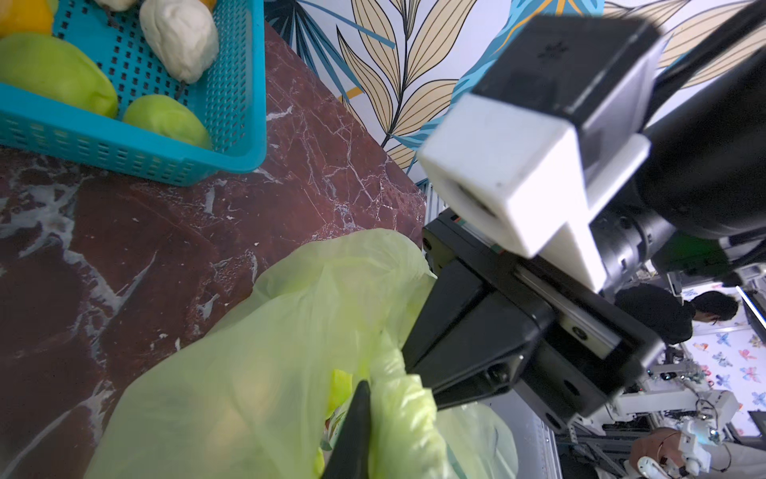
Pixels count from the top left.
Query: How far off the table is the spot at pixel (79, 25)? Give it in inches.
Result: Roughly 0.0 in
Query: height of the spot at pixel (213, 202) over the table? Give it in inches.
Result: Roughly 0.0 in
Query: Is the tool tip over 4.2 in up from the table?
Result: Yes
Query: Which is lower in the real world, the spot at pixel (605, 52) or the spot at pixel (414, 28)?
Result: The spot at pixel (414, 28)
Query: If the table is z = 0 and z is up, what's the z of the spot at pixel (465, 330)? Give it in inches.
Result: Roughly 10.0 in
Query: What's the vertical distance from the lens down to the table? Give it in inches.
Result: Roughly 12.3 in
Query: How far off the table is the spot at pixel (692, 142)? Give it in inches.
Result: Roughly 13.6 in
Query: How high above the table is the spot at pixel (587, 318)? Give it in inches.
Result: Roughly 11.6 in
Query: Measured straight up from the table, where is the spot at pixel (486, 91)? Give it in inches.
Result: Roughly 11.9 in
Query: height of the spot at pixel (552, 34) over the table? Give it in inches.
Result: Roughly 12.5 in
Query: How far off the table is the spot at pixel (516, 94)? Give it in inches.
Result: Roughly 12.1 in
